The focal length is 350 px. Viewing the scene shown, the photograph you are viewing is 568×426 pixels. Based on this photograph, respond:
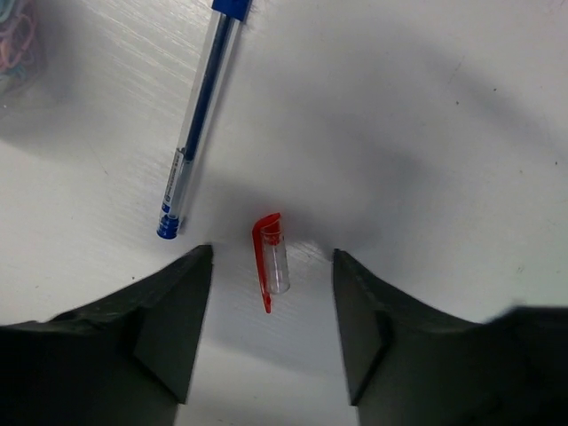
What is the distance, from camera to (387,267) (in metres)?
0.16

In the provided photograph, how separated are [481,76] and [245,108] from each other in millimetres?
85

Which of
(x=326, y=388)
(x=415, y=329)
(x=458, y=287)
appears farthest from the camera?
(x=326, y=388)

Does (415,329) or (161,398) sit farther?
(161,398)

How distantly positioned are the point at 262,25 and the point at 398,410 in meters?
0.12

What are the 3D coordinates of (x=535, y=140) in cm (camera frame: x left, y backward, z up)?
(-9.8, -13.4, 2.9)

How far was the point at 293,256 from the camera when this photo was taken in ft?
0.50

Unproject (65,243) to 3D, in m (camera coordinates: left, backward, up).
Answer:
(0.093, -0.147, -0.012)

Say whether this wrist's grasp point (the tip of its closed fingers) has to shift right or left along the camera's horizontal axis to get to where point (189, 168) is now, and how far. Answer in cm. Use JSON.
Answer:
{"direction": "left", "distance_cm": 3.0}

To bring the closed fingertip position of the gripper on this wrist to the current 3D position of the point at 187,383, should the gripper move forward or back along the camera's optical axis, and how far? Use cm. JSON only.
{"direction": "back", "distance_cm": 3.2}

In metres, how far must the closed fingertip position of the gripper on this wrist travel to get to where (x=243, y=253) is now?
0.01

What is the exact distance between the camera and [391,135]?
0.13 m

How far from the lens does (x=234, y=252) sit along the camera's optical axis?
15.1 centimetres

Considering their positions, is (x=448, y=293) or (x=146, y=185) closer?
(x=146, y=185)

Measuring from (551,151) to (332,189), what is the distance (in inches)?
3.45

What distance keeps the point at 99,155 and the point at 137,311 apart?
78mm

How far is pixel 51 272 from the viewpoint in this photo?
0.501 ft

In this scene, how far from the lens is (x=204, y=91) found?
0.12m

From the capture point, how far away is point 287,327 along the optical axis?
6.72 inches

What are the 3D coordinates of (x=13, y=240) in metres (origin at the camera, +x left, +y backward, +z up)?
(0.114, -0.145, -0.010)

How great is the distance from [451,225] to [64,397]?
0.14 meters

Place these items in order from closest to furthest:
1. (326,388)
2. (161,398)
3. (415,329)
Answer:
(415,329)
(161,398)
(326,388)

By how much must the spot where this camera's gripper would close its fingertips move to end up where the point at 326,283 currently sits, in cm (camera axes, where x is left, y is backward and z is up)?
(-2.5, -1.1, -1.4)

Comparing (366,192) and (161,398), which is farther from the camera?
(366,192)

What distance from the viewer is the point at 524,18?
115 mm

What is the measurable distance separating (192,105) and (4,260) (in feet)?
0.36

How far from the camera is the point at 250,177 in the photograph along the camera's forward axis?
13.6 centimetres
